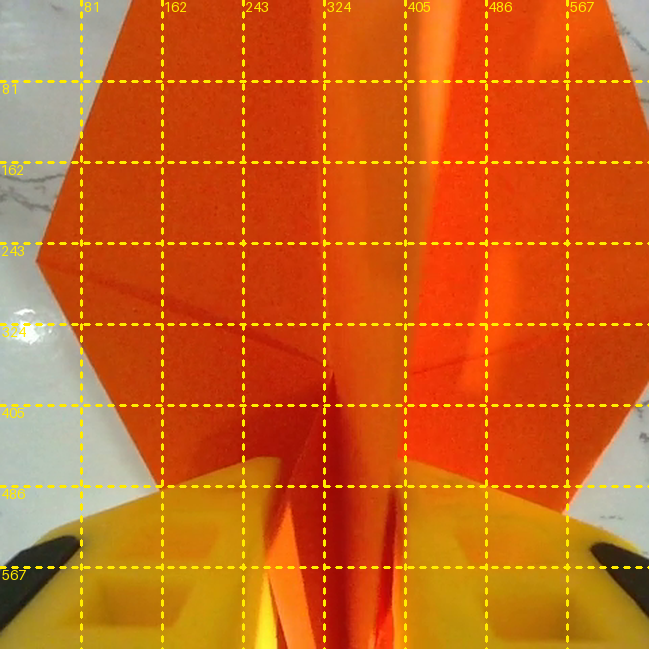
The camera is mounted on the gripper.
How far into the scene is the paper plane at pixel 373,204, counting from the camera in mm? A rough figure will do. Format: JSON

{"answer_mm": 99}

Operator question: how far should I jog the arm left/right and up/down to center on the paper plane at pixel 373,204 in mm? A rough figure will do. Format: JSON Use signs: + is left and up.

{"left_mm": -7, "up_mm": 43}

